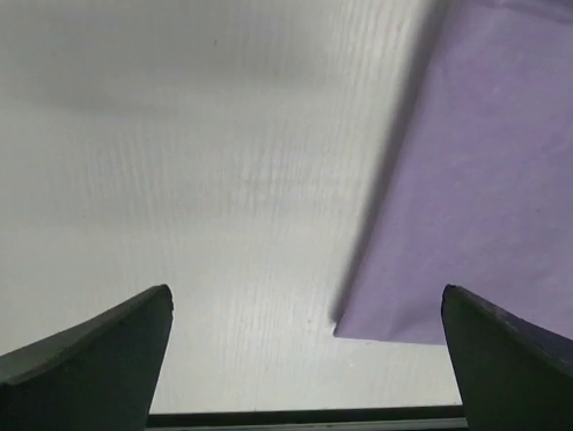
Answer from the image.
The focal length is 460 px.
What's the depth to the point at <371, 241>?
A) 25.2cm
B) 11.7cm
A

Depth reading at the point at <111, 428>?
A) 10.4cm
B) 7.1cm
A

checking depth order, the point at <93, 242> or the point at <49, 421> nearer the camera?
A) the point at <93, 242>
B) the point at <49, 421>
B

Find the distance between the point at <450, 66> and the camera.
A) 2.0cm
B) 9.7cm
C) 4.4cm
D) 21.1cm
D

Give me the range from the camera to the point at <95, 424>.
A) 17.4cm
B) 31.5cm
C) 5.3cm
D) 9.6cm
D

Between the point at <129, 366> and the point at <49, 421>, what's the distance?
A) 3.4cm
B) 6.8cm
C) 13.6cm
A

